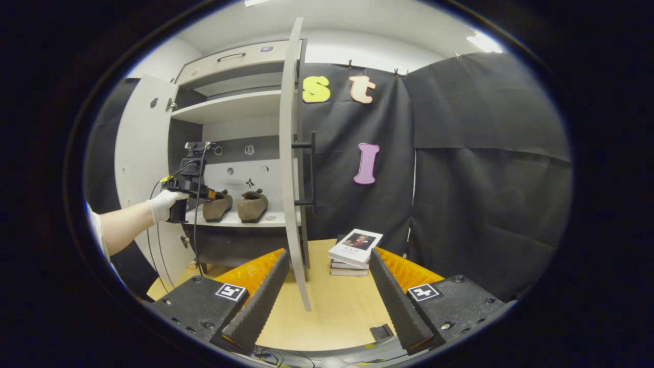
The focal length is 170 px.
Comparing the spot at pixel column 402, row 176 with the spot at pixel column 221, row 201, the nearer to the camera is the spot at pixel column 221, row 201.
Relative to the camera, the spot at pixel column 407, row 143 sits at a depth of 105.2 centimetres.
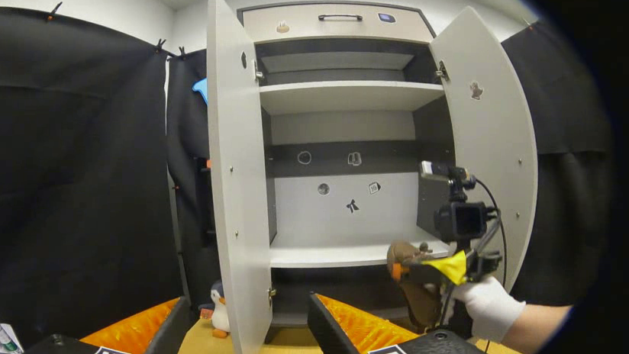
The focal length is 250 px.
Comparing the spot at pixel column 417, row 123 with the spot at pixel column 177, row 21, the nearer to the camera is the spot at pixel column 417, row 123.
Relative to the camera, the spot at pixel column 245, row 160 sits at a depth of 38.6 centimetres.
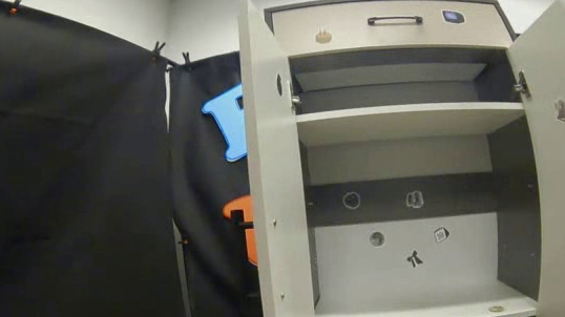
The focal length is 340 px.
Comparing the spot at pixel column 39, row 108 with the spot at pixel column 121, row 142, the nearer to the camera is the spot at pixel column 39, row 108.
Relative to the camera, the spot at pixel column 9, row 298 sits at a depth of 56.7 centimetres.
